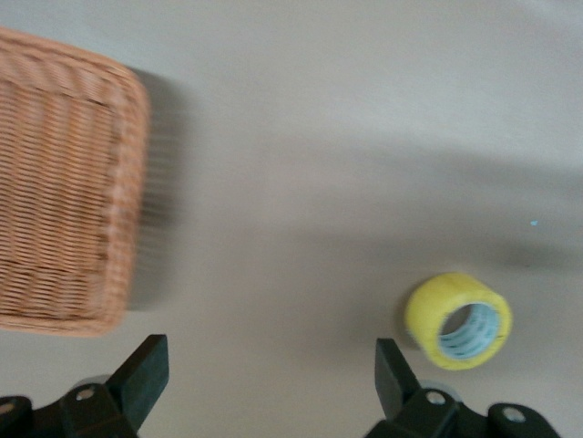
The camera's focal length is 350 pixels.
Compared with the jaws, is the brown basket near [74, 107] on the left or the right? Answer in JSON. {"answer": "left"}
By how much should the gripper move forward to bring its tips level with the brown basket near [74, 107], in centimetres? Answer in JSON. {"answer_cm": 16.8}
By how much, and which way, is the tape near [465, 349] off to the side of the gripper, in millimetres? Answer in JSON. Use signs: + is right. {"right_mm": 223}
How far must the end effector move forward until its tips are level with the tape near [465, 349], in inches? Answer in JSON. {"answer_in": 10.4}
